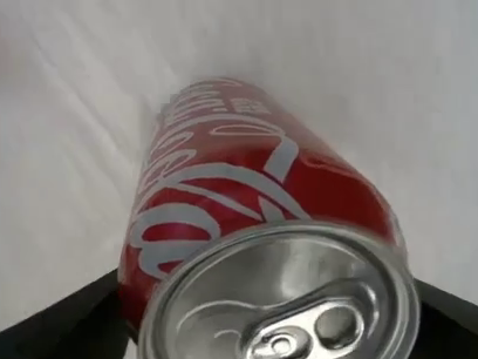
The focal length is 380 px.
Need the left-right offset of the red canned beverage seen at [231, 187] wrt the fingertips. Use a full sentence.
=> Measured sideways from the fingers, the position of the red canned beverage seen at [231, 187] is 0.006 m to the left.
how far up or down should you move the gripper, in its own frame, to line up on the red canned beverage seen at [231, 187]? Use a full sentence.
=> The gripper's vertical error to the red canned beverage seen at [231, 187], expressed in its own frame, is 0.035 m up.
